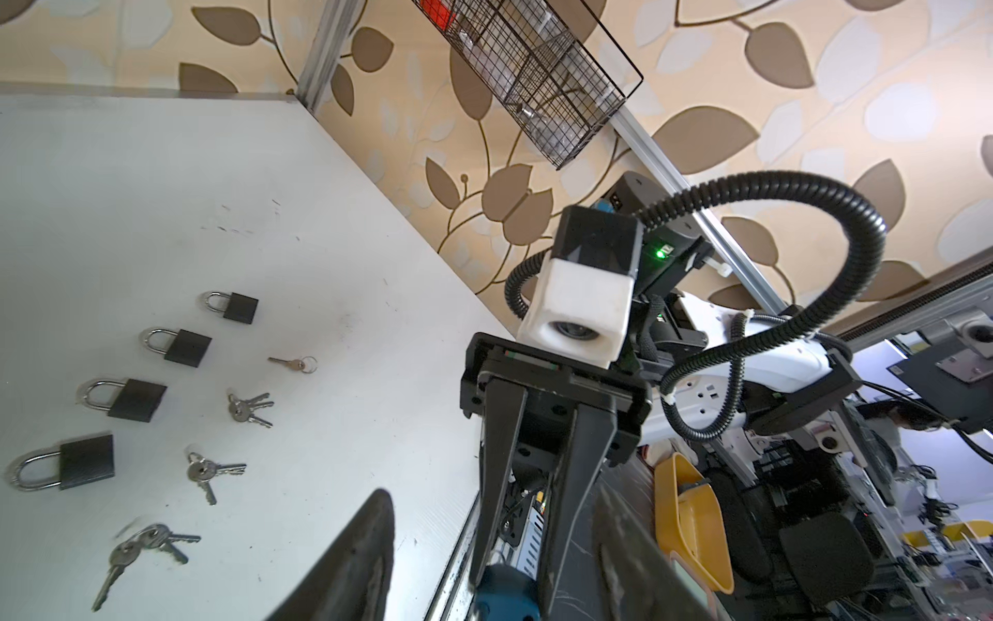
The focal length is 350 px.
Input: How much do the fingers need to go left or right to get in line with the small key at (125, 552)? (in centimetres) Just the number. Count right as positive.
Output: -28.6
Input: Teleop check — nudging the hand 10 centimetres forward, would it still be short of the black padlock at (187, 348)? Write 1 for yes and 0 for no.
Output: 1
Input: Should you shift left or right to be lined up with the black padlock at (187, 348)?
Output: left
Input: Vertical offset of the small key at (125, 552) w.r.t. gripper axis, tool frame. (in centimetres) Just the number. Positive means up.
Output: -19.0
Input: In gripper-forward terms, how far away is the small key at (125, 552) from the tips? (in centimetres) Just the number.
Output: 10.3
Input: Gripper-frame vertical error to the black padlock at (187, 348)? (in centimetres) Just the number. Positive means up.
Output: -10.5
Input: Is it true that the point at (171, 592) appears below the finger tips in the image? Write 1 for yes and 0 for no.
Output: 1
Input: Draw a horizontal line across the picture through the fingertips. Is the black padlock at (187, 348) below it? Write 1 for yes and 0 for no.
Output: 0
